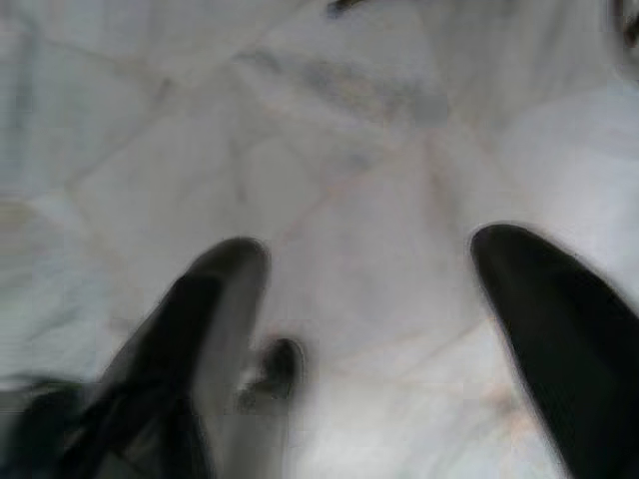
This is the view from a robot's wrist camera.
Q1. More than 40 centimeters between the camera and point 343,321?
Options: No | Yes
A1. Yes

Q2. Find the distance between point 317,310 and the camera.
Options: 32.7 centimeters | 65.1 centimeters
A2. 65.1 centimeters

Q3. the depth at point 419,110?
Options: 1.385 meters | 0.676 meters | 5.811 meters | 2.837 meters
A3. 0.676 meters

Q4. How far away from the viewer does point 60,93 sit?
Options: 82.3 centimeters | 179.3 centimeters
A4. 82.3 centimeters

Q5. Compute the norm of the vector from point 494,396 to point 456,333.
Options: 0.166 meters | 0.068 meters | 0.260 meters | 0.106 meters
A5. 0.106 meters

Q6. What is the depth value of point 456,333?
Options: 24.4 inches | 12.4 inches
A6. 24.4 inches

